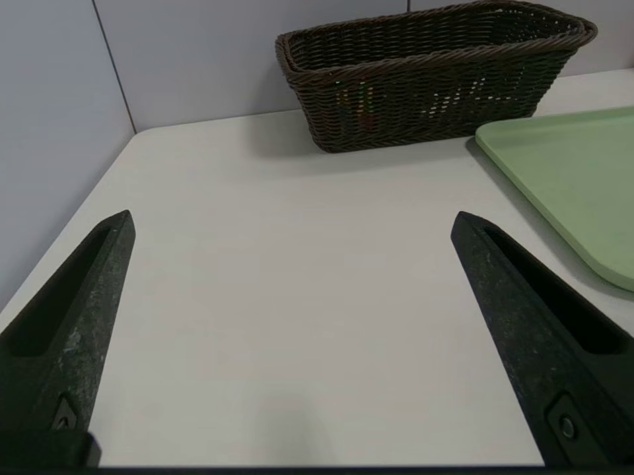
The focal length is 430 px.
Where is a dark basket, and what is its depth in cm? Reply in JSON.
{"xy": [405, 78], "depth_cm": 39.7}
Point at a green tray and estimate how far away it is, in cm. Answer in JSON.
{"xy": [592, 162], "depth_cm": 37.8}
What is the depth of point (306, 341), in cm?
27.2
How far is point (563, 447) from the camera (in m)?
0.08
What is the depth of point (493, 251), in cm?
10.0
